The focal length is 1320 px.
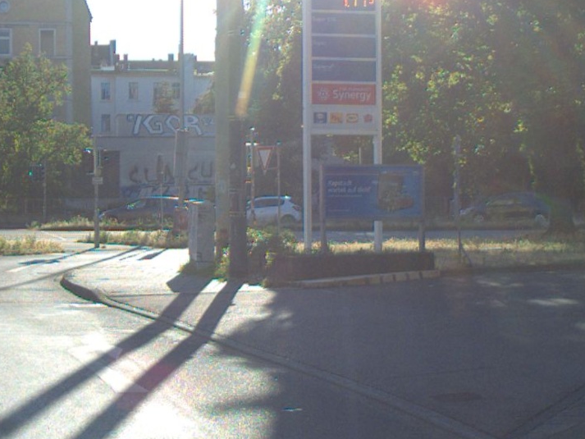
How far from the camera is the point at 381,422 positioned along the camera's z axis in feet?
32.8

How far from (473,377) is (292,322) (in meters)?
5.44

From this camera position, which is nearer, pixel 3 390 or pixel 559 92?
pixel 3 390

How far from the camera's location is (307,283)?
70.0ft

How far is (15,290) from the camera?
24677 millimetres

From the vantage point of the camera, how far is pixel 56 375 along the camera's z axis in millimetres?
12173

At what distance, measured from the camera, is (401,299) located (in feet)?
61.2

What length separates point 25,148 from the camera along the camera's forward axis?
75.0m

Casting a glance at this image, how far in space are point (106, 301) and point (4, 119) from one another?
55.0 m

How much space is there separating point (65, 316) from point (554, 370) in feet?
30.3

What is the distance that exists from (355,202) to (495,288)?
3.49m

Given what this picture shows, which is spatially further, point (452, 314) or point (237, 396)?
point (452, 314)

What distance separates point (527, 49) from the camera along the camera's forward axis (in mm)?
39085

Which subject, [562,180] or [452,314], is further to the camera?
[562,180]

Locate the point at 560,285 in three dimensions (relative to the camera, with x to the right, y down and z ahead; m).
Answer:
(4.13, 0.98, 20.73)

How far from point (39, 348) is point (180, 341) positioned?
1909 millimetres

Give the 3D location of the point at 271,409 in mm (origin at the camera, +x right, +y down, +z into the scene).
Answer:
(-171, 1409, 10317)

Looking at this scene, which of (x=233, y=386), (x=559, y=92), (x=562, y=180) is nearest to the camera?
(x=233, y=386)

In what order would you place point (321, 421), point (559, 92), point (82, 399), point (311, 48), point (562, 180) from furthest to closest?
1. point (562, 180)
2. point (559, 92)
3. point (311, 48)
4. point (82, 399)
5. point (321, 421)

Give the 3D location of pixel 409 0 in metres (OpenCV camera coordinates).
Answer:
(2.93, -5.23, 33.36)

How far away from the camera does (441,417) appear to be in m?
10.1

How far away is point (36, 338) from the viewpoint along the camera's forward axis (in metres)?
15.8

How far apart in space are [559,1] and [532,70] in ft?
5.64
